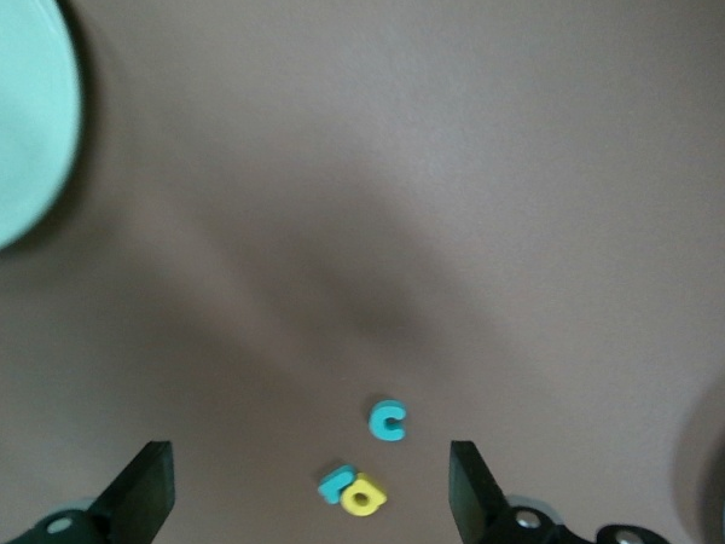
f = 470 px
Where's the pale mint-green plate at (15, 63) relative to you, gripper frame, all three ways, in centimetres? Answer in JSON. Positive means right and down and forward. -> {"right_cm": -17.3, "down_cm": -17.1, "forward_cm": 11.1}
